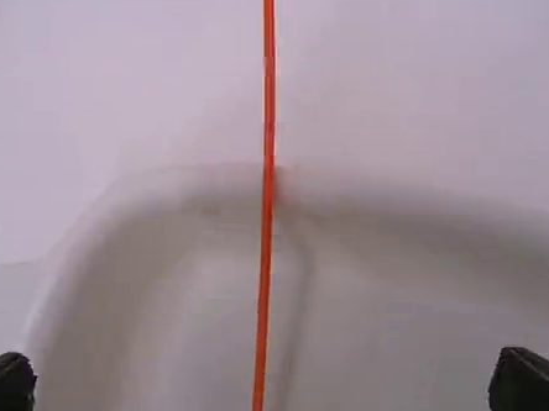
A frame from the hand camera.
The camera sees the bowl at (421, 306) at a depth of 155 mm.
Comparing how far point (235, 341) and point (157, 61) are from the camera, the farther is point (157, 61).
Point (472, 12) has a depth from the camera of 183 mm.
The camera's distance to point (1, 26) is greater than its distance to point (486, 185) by 55 mm.
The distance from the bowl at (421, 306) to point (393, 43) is 99 mm.
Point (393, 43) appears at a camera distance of 186 mm.
